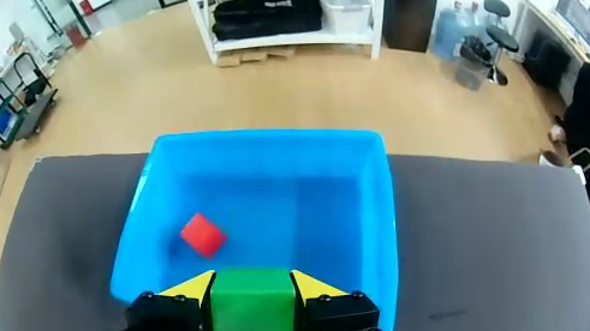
With the camera held level facing north, which way from centre lies the red cube at (201,234), east or west?
West.
Which half of the photo would a careless crop have to discard to lose the red cube at (201,234), right or left?
Left.
Moving straight from the camera at a steady speed, which of the green cube at (252,299) or the red cube at (201,234) would be reached later?
The red cube.
Suppose one were moved onto the camera's line of sight to the other, both keeping their distances. Which of the red cube at (201,234) or the green cube at (252,299) would do the blocking?
The green cube.
